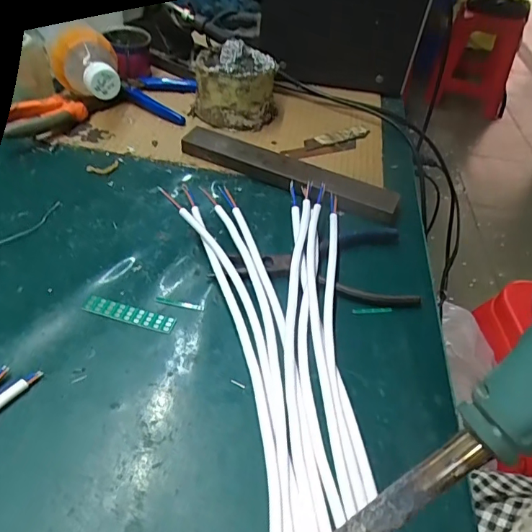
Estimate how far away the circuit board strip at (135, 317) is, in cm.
32.0
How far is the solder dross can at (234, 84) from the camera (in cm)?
49.5
